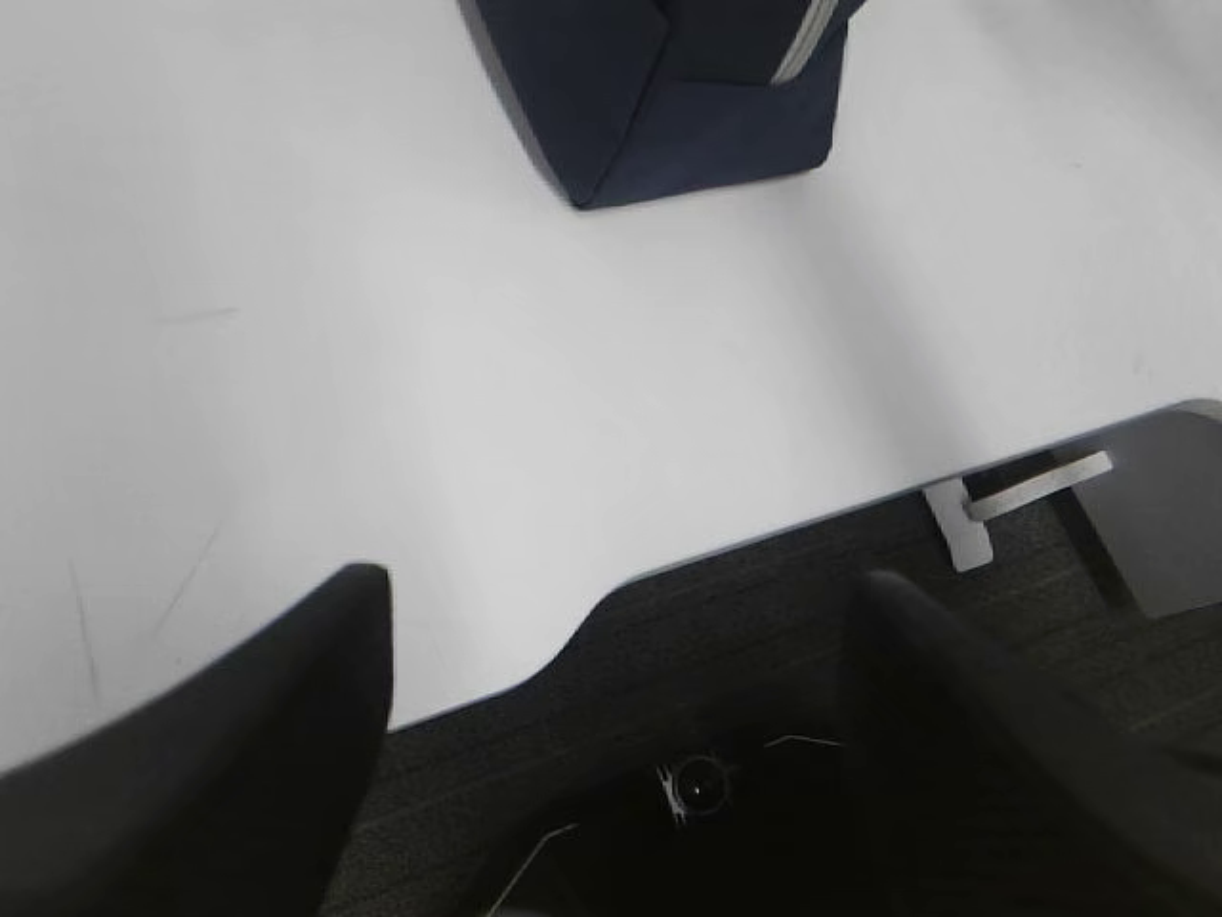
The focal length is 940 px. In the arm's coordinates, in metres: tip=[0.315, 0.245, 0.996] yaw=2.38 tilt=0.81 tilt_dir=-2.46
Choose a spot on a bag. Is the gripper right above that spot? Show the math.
Bag: pixel (669, 98)
Spot straight below the gripper: (483, 845)
Error right in the image: about 0.039 m
Error up in the image: about 0.252 m
Image right, in the arm's axes = (cos(yaw), sin(yaw)) = (cos(2.38), sin(2.38)) = (-0.724, 0.690)
Image up, in the arm's axes = (-sin(yaw), cos(yaw)) = (-0.690, -0.724)
Move = error right * image right + error up * image up = 0.039 * (-0.724, 0.690) + 0.252 * (-0.690, -0.724) = (-0.202, -0.156) m
Target = tip + move = (0.315, 0.245) + (-0.202, -0.156) = (0.113, 0.089) m
Distance to move = sqrt((-0.202)^2 + (-0.156)^2) = 0.255 m
Lined up (within 0.02 m)? 0.255 >= 0.02, so no
